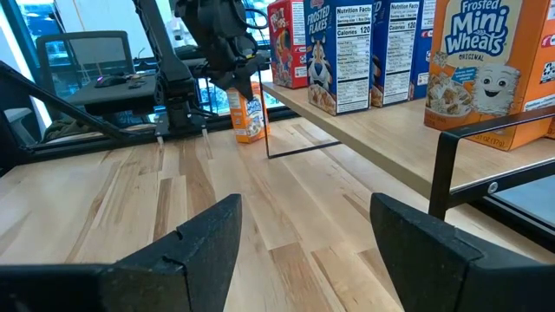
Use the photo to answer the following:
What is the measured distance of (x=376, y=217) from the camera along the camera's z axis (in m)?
0.100

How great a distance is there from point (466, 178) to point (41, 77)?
208.9 cm

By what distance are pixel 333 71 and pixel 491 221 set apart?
0.275 meters

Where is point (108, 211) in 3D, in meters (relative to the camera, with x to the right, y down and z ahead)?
(-0.266, 0.085, 0.428)

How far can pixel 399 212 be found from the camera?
85mm

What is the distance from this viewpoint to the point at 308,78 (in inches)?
13.10

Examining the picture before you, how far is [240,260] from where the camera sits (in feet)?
1.038

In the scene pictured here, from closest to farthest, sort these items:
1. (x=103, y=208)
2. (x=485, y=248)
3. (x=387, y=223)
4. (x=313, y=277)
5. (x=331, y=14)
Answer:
(x=485, y=248) → (x=387, y=223) → (x=331, y=14) → (x=313, y=277) → (x=103, y=208)

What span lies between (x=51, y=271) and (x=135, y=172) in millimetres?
571

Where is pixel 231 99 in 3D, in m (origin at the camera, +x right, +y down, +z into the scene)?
(-0.108, -0.123, 0.603)

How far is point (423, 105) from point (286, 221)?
217 mm

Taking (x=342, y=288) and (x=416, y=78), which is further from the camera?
(x=416, y=78)

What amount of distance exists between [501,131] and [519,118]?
2.2cm

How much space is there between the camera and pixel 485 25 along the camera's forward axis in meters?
0.181

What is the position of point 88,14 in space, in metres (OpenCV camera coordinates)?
(-1.725, -1.265, 2.468)

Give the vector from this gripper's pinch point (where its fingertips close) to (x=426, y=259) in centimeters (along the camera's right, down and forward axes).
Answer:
(2.6, 0.7, -3.9)

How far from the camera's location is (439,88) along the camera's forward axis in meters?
0.226

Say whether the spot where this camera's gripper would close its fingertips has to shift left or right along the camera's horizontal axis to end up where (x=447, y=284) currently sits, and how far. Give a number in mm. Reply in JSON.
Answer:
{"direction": "right", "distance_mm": 27}

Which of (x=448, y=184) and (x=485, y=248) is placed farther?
(x=448, y=184)

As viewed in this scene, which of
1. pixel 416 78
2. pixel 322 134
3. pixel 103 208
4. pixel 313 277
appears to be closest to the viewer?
pixel 313 277

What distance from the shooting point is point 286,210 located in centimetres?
39.9

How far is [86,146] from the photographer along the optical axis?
0.661 m

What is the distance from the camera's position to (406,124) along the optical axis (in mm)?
252

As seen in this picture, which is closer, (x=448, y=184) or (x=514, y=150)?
(x=448, y=184)

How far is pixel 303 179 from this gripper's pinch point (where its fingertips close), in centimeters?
36.5

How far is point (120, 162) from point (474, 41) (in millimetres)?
638

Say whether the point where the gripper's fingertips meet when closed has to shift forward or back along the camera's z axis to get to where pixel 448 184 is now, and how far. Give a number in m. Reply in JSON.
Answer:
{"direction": "forward", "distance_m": 0.040}
